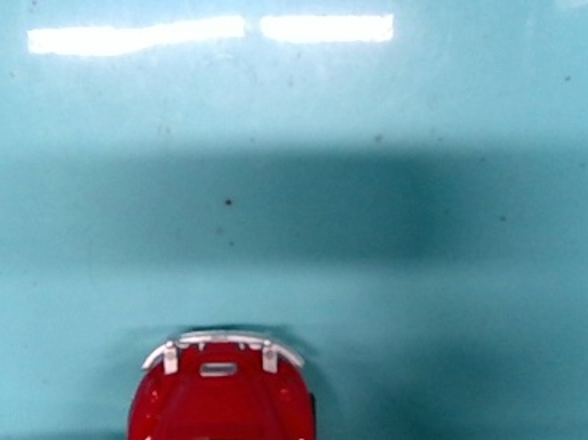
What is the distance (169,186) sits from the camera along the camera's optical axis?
0.508 ft

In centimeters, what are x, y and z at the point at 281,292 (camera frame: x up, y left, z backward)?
(-1.9, 0.3, -15.9)

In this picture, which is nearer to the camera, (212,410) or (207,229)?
(212,410)

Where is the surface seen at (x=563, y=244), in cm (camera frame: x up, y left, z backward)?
(-0.6, -6.7, -15.7)

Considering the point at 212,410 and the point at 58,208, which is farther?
the point at 58,208

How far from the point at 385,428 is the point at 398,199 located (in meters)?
0.06

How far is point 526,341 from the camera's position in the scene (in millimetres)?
161

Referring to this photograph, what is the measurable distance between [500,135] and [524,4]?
0.03m

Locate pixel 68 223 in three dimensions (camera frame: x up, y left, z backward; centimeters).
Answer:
(-0.1, 5.8, -15.6)

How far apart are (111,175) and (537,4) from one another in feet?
0.36

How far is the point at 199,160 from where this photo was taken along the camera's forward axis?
0.505 ft

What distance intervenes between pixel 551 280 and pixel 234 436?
89 mm

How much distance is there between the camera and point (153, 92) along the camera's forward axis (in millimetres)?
151

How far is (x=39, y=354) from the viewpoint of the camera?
162 millimetres

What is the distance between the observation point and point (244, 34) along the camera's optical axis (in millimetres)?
149

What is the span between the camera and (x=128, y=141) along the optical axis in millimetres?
153

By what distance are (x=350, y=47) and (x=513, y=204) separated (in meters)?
0.06

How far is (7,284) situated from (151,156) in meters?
0.05

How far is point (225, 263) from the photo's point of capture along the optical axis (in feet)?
0.52

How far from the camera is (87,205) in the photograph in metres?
0.16
